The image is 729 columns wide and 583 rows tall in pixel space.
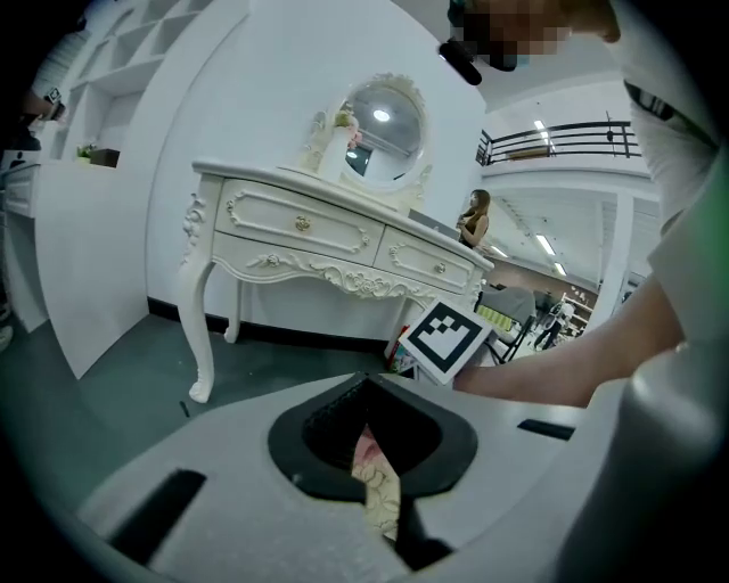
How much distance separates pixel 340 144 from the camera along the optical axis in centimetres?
56.1

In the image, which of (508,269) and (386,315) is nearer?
(386,315)

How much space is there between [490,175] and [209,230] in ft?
12.77

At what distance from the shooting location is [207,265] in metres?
0.33

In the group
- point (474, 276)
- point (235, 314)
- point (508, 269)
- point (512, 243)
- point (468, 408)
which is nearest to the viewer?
point (468, 408)

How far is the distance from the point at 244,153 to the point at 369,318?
105.8cm

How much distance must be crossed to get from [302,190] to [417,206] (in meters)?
0.68

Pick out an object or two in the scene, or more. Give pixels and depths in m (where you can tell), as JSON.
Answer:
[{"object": "white carved dressing table", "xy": [332, 229], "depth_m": 0.387}, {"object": "oval mirror", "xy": [383, 118]}]

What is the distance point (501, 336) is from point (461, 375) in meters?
1.16

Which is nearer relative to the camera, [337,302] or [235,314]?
[235,314]

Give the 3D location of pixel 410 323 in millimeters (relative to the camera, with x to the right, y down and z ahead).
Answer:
(279, 217, 1001)

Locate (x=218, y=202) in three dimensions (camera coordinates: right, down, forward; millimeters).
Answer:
(-318, -188, 282)

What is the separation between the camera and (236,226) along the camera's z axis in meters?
0.30

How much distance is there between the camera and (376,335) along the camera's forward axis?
109.9 centimetres

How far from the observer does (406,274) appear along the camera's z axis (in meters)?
0.49

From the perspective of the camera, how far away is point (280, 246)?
1.169 feet

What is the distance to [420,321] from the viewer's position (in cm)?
16.5

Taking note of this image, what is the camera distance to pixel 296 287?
0.84 metres
